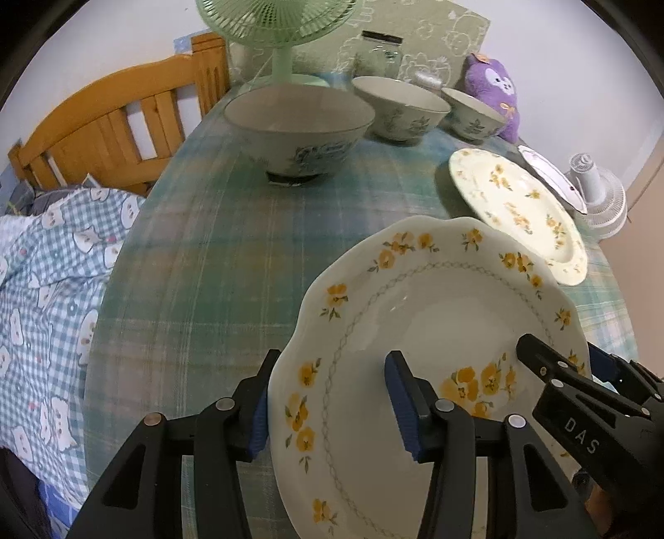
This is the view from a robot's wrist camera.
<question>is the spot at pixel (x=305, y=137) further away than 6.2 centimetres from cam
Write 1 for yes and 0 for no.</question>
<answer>1</answer>
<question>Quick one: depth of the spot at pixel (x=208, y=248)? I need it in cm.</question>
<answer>Around 17.5 centimetres.</answer>
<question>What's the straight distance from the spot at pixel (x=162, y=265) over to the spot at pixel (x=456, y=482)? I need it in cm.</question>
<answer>The distance is about 21.2 centimetres.</answer>
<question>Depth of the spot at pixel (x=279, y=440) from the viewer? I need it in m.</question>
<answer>Estimated at 0.080 metres.</answer>
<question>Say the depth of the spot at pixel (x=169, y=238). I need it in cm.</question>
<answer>It's roughly 17.5 centimetres from the lens.</answer>
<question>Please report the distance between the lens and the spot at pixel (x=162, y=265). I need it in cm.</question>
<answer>16.3 centimetres or so.</answer>
